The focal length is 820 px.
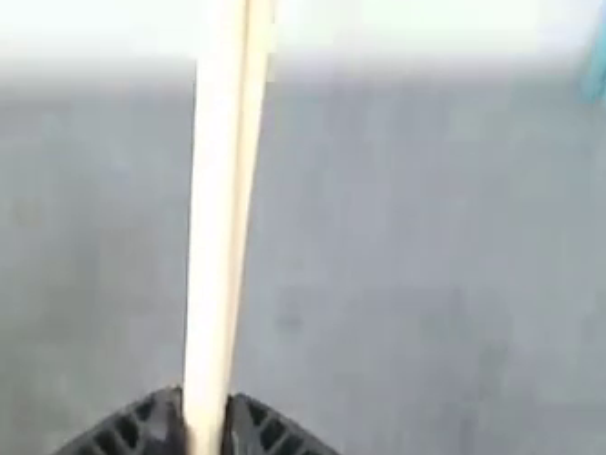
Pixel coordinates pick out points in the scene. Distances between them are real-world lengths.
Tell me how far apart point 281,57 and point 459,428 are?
0.247 m

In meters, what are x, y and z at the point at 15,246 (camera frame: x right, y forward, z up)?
(-0.141, 0.397, -0.009)

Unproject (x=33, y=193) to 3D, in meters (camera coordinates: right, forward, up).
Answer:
(-0.139, 0.419, 0.018)

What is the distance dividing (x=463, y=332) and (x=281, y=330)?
3.35 inches

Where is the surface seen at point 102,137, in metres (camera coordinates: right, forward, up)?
(-0.109, 0.447, 0.049)

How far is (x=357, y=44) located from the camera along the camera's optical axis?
0.507 meters

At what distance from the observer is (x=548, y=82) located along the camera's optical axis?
1.647 feet

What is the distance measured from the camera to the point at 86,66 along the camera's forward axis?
48.0cm

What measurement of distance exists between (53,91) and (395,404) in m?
0.260

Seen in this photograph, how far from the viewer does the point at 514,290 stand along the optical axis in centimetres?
40.9

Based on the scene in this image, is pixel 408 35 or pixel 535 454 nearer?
pixel 535 454

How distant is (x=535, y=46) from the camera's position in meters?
0.522

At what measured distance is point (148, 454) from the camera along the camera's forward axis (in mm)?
112

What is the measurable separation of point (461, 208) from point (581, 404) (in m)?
0.117

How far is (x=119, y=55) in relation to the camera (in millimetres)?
479

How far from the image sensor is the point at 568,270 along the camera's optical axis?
0.419 m

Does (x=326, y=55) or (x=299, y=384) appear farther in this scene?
(x=326, y=55)

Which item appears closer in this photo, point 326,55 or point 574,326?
point 574,326

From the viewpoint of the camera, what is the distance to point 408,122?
0.474 meters

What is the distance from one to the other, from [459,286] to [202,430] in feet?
0.974

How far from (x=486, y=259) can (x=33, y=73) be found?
27.4cm
